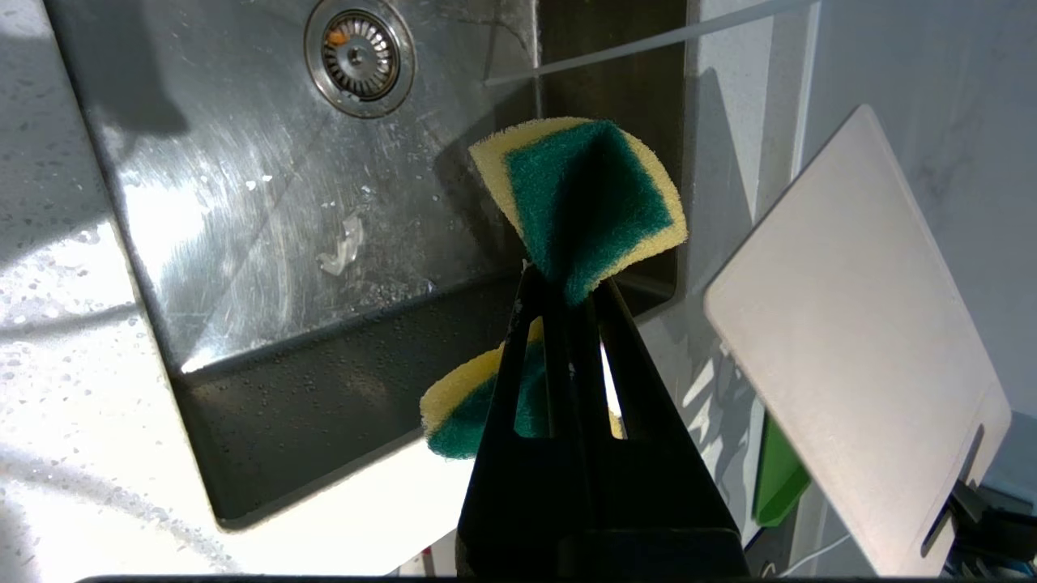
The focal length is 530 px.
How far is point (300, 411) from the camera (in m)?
0.427
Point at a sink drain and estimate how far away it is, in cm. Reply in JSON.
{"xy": [358, 37], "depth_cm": 51.2}
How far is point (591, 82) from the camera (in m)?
0.629
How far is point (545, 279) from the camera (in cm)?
12.4
